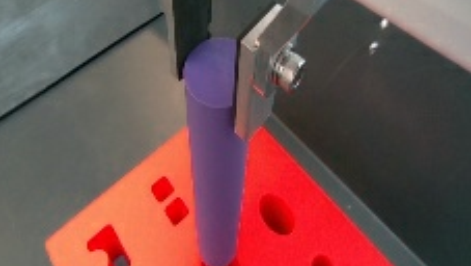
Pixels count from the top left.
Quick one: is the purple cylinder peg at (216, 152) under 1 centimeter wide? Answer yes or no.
No.
